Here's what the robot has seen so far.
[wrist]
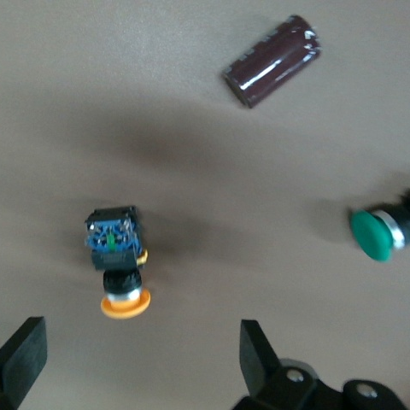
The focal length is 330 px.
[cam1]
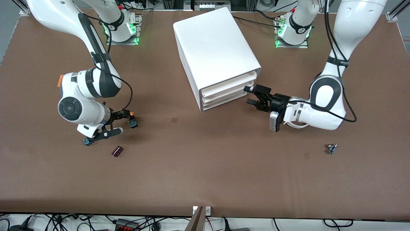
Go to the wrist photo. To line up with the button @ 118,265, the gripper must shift left.
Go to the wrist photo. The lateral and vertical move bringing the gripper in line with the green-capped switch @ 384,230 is 16.0 centimetres to the right and 3.6 centimetres up.
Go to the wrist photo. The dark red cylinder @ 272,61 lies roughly 16.6 centimetres from the fingertips.
